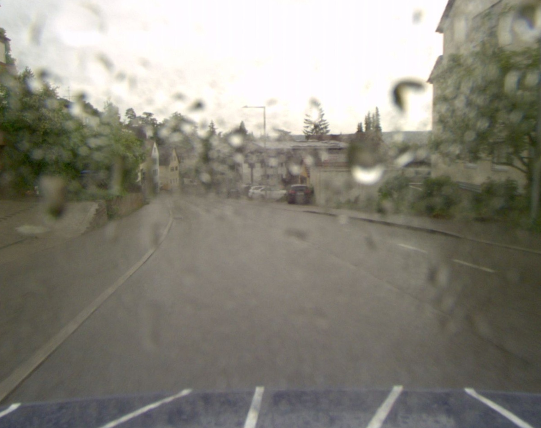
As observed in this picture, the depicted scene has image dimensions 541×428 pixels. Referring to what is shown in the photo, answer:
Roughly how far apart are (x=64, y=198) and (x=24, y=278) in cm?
1127

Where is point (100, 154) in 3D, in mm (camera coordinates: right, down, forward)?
(-9309, -3274, 21799)

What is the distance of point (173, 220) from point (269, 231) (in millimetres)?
7624

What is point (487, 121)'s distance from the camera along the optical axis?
9194 mm

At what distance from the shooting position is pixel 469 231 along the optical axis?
35.0ft

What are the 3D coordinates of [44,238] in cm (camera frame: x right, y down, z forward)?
(-692, 73, 1240)

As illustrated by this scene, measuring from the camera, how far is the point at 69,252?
1047 centimetres

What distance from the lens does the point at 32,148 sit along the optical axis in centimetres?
1859

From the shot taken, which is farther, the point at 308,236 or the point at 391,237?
the point at 308,236

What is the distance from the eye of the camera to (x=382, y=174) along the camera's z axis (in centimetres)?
2929

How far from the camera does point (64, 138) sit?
2028 cm

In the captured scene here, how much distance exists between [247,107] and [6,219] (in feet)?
74.5

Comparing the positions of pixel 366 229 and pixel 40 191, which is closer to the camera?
pixel 366 229

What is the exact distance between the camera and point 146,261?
9435 millimetres

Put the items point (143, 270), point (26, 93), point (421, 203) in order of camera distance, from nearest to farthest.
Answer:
point (143, 270) → point (421, 203) → point (26, 93)

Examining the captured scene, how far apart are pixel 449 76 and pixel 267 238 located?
669cm

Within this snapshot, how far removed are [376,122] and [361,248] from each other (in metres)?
68.6

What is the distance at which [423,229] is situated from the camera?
11.7 metres

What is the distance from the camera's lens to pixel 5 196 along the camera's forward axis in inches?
708

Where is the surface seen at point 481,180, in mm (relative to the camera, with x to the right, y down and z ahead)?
(9005, -1504, 17608)

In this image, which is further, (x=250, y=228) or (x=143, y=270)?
(x=250, y=228)

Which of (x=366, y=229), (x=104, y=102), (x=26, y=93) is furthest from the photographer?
(x=104, y=102)

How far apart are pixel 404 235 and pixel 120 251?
7.61 metres
